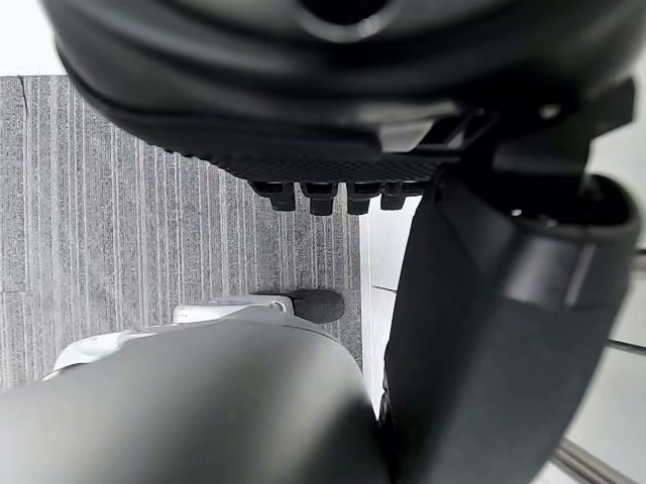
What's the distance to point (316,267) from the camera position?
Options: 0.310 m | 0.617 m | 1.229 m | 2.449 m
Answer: 0.617 m
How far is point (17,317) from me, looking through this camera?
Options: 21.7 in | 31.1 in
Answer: 21.7 in
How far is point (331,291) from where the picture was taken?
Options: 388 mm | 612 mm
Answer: 612 mm
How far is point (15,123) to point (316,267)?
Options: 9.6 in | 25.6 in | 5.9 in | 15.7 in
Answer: 25.6 in
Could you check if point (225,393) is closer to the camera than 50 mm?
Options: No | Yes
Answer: No
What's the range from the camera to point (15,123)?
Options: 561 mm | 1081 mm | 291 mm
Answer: 561 mm
